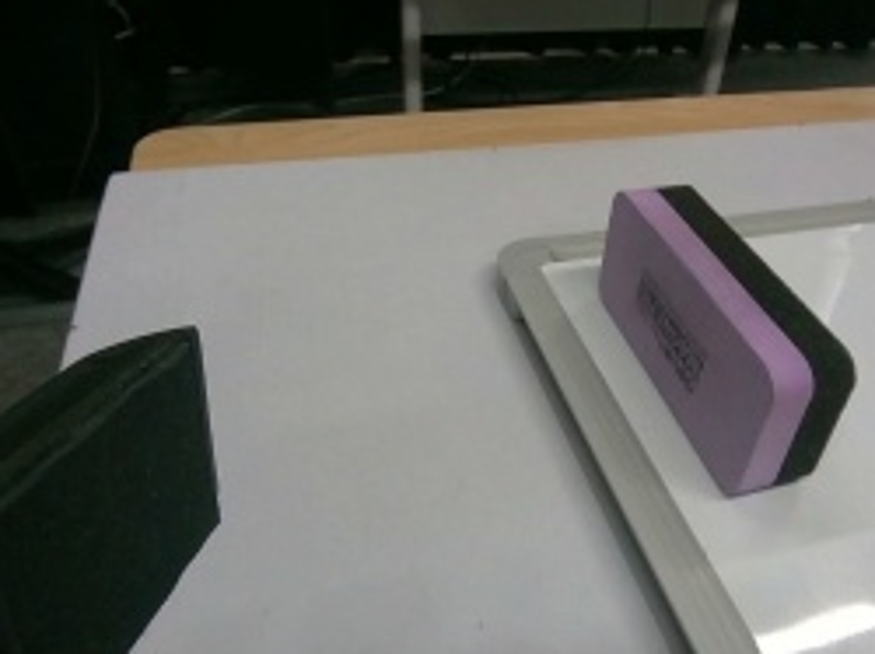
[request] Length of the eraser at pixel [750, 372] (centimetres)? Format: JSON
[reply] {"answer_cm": 10.7}
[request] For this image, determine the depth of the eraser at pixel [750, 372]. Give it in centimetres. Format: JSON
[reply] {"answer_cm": 20.9}
